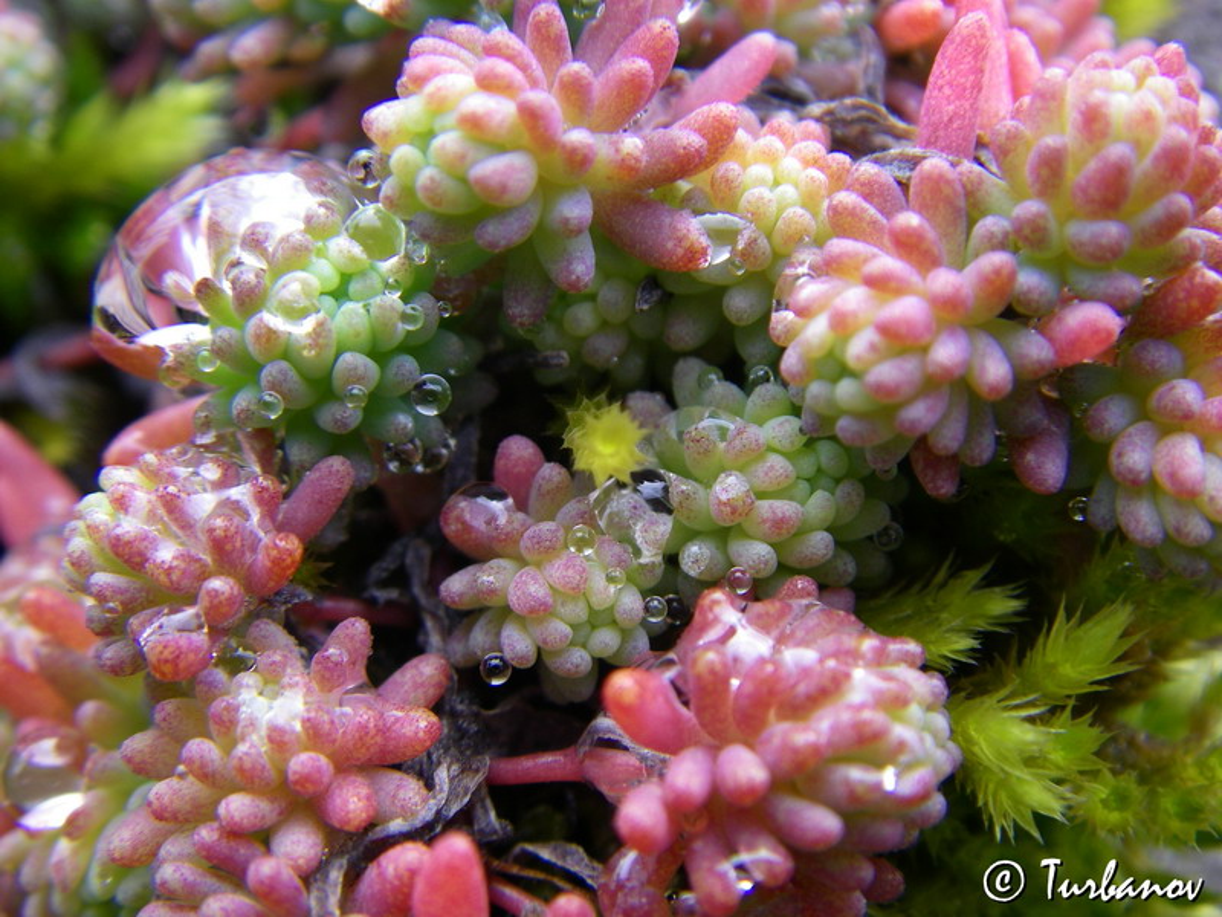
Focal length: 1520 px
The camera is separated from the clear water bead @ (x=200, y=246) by 5.8 centimetres.
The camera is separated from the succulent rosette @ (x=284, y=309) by 5.3 centimetres.
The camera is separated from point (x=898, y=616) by 5.6 centimetres.
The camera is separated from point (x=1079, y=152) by 5.0 centimetres.
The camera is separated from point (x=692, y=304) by 5.7 centimetres.
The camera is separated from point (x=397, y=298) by 5.4 centimetres.
